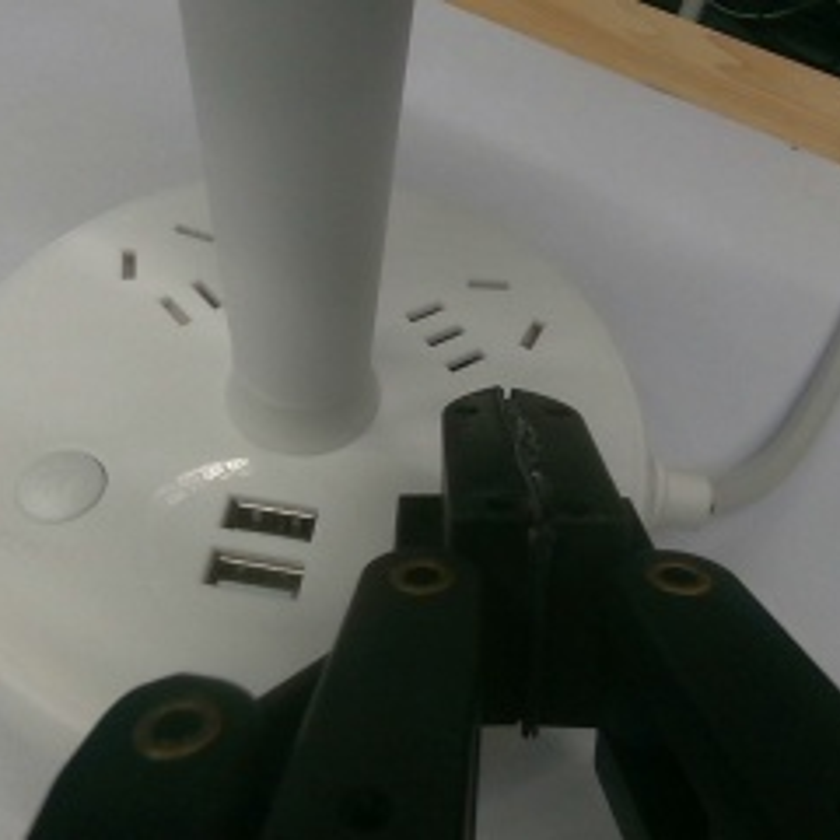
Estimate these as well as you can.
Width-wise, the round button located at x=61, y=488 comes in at 12 millimeters.
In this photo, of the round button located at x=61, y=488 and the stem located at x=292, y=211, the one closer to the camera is the stem.
